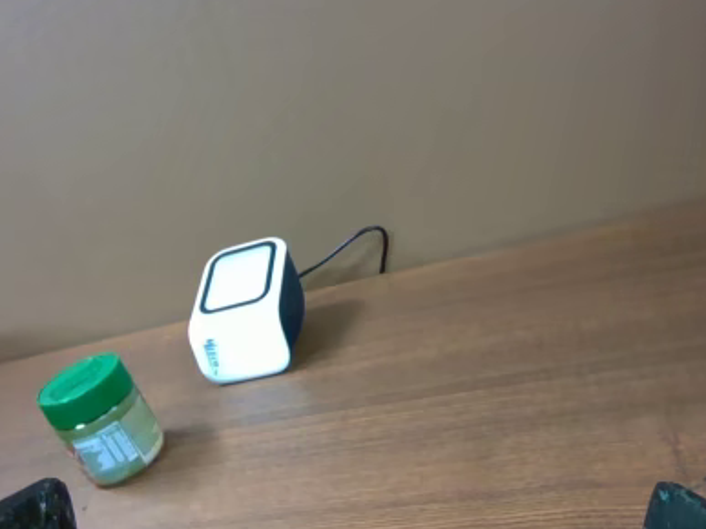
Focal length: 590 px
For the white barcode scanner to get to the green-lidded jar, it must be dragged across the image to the left.
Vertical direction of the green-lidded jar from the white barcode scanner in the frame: down
